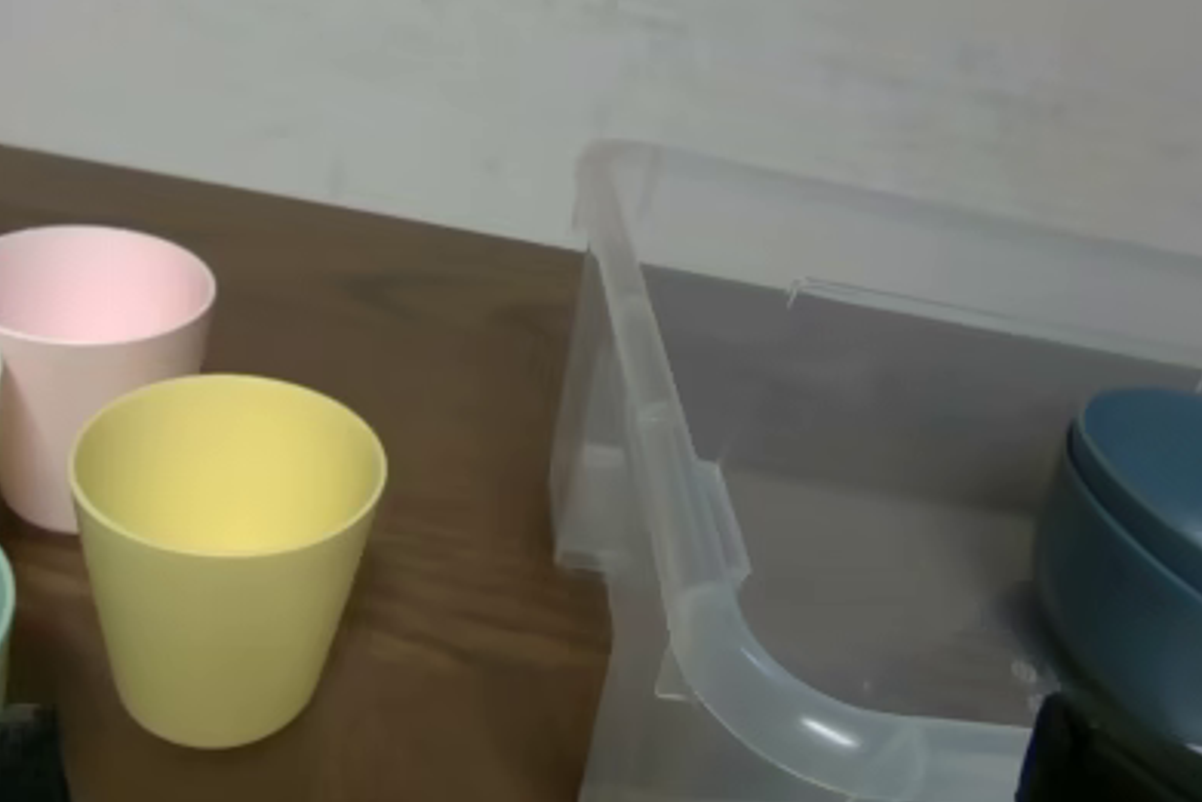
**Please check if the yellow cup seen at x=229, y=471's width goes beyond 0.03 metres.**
Yes

